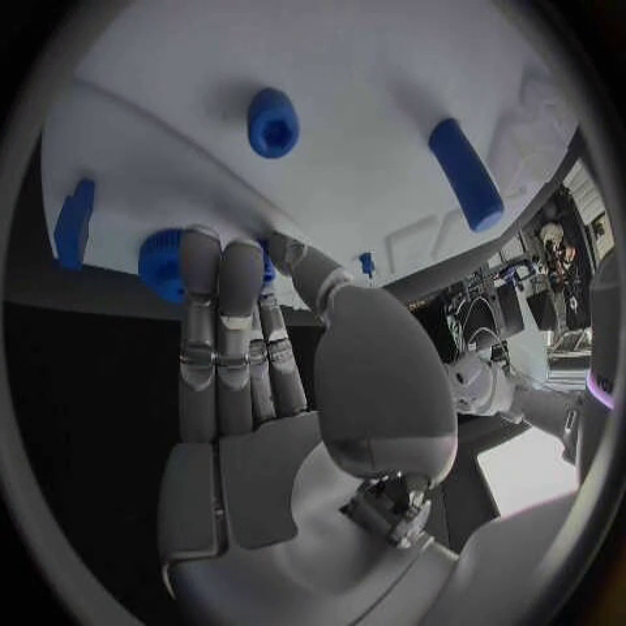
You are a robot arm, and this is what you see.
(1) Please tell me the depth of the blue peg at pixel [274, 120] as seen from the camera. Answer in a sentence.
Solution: The distance from the camera to the blue peg at pixel [274, 120] is 3.1 centimeters.
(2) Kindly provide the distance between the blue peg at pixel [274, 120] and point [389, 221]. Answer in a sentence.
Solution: The real-world distance between the blue peg at pixel [274, 120] and point [389, 221] is approximately 11.8 centimeters.
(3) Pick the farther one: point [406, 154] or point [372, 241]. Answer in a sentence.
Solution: Out of point [406, 154] and point [372, 241], the one further from the camera is point [372, 241].
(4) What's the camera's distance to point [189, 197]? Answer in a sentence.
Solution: The depth at point [189, 197] is 6.7 centimeters.
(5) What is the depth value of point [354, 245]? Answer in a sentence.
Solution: The camera's distance to point [354, 245] comes out to 15.0 centimeters.
